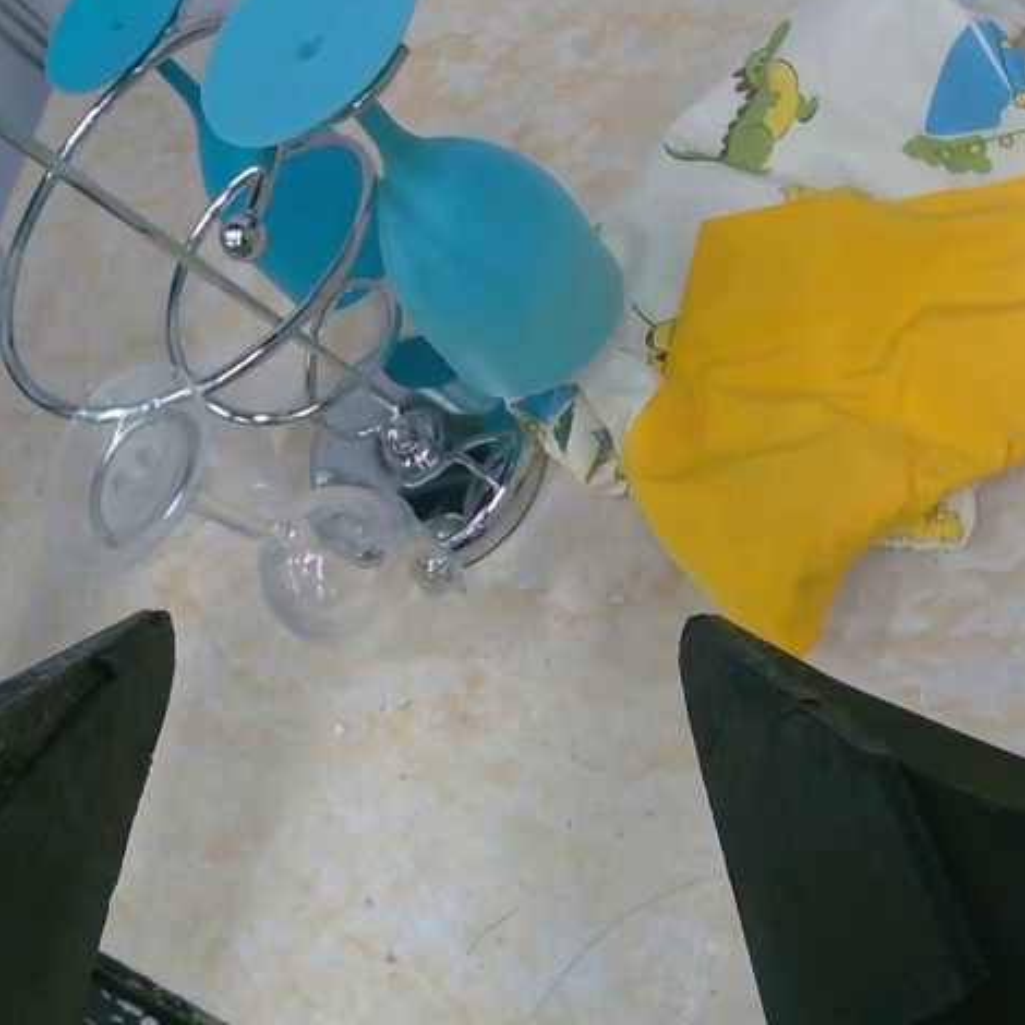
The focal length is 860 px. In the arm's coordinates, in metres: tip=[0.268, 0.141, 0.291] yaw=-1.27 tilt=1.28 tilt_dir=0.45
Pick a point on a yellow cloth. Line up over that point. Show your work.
Yellow cloth: at (877, 354)
Where the gripper would land: (715, 756)
Error right in the picture: about 0.094 m
Error up in the picture: about 0.161 m
Picture right, in the arm's axes = (cos(yaw), sin(yaw)) = (cos(-1.27), sin(-1.27)) = (0.296, -0.955)
Picture up, in the arm's axes = (-sin(yaw), cos(yaw)) = (0.955, 0.296)
Move = error right * picture right + error up * picture up = 0.094 * (0.296, -0.955) + 0.161 * (0.955, 0.296) = (0.182, -0.042) m
New position = tip + move = (0.268, 0.141) + (0.182, -0.042) = (0.450, 0.099) m
Distance to move = sqrt(0.182^2 + (-0.042)^2) = 0.187 m
Already lined up (within 0.02 m)? 0.187 >= 0.02, so no
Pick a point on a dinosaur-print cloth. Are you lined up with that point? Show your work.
Dinosaur-print cloth: at (951, 110)
Where the gripper would land: (715, 756)
Error right in the picture: about 0.142 m
Error up in the picture: about 0.261 m
Picture right, in the arm's axes = (cos(yaw), sin(yaw)) = (cos(-1.27), sin(-1.27)) = (0.296, -0.955)
Picture up, in the arm's axes = (-sin(yaw), cos(yaw)) = (0.955, 0.296)
Move = error right * picture right + error up * picture up = 0.142 * (0.296, -0.955) + 0.261 * (0.955, 0.296) = (0.291, -0.058) m
New position = tip + move = (0.268, 0.141) + (0.291, -0.058) = (0.559, 0.083) m
Distance to move = sqrt(0.291^2 + (-0.058)^2) = 0.297 m
Lined up (within 0.02 m)? 0.297 >= 0.02, so no
